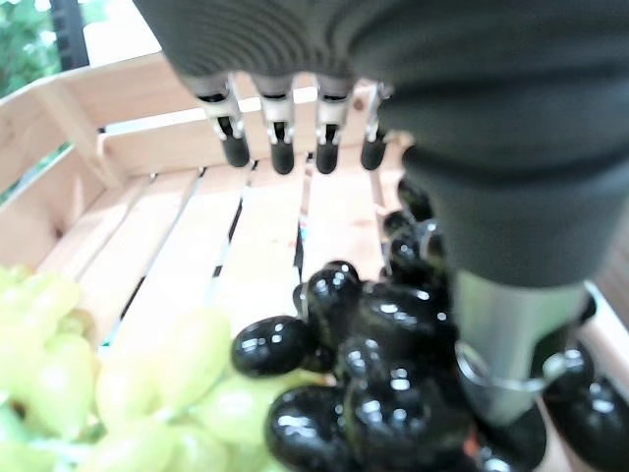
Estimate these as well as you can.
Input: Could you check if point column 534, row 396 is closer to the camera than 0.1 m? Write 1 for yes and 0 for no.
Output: 1
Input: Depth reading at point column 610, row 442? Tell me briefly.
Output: The camera depth at point column 610, row 442 is 0.089 m.
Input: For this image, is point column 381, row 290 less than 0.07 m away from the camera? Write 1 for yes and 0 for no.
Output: 0
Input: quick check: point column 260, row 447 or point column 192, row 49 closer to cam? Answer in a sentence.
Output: Of point column 260, row 447 and point column 192, row 49, the lower depth value goes to point column 192, row 49.
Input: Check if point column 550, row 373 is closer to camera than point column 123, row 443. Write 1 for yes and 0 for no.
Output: 1
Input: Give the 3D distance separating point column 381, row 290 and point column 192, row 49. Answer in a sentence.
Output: The real-world distance between point column 381, row 290 and point column 192, row 49 is approximately 0.085 m.
